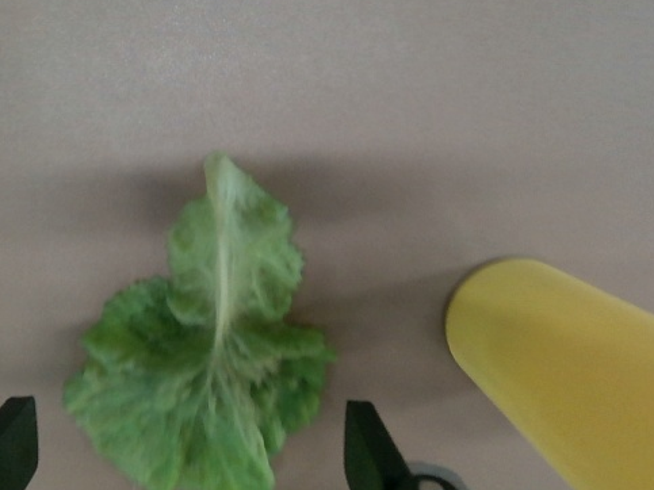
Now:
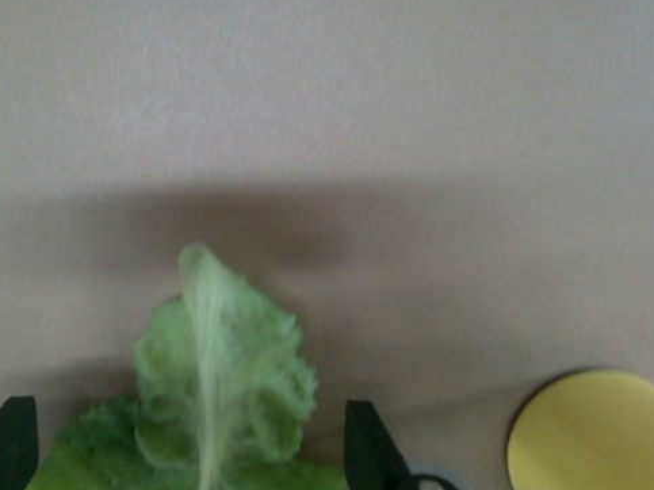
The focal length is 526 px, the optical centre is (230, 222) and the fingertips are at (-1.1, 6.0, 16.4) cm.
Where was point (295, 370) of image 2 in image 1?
[287, 252]
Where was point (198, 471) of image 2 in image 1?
[214, 325]
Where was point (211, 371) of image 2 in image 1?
[226, 245]
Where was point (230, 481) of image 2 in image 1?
[238, 333]
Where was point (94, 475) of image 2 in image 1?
[135, 332]
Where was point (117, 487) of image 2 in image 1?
[152, 342]
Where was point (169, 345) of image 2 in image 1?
[194, 232]
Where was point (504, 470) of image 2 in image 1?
[443, 335]
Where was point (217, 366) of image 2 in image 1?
[230, 241]
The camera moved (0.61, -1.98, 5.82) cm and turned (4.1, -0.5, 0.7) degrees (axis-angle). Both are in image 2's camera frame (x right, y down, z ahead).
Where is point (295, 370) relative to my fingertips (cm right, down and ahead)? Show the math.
Match in image 1: (287, 252)
Lens distortion: small
Without the rotation = (287, 252) rotated by (-4.1, 0.5, -0.7) degrees = (293, 289)
Shift in y = 289 - 370 = -81 px
Pixels from centre = 289 - 222 = 67 px
Depth = (focal length * move down - pixels from centre * move ahead) / shift = (526 * (-1.98) - 67 * 5.82) / (-81) = (-1041.48 - 389.94) / (-81) = -1431.42 / (-81) = 17.7 cm
Right of the camera = (x - centre x) * depth / focal length = (295 - 230) * 17.7 / 526 = 2.2 cm
Down from the camera = (y - centre y) * depth / focal length = (370 - 222) * 17.7 / 526 = 5.0 cm
Offset = (right, down, depth) - fingertips = (2.2, 5.0, 17.7) - (-1.1, 6.0, 16.4) = (3.3, -1.0, 1.3) cm
Between the fingers? maybe
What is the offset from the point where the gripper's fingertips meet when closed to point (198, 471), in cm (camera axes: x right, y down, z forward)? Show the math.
Match in image 1: (214, 325)
Lens distortion: small
Without the rotation = (214, 325) rotated by (-4.1, 0.5, -0.7) degrees = (220, 365)
Shift in y = 365 - 471 = -106 px
Pixels from centre = 365 - 222 = 143 px
Depth = (focal length * move down - pixels from centre * move ahead) / shift = (526 * (-1.98) - 143 * 5.82) / (-106) = (-1041.48 - 832.26) / (-106) = -1873.74 / (-106) = 17.7 cm
Right of the camera = (x - centre x) * depth / focal length = (198 - 230) * 17.7 / 526 = -1.1 cm
Down from the camera = (y - centre y) * depth / focal length = (471 - 222) * 17.7 / 526 = 8.4 cm
Offset = (right, down, depth) - fingertips = (-1.1, 8.4, 17.7) - (-1.1, 6.0, 16.4) = (0.0, 2.4, 1.3) cm
Between the fingers? no
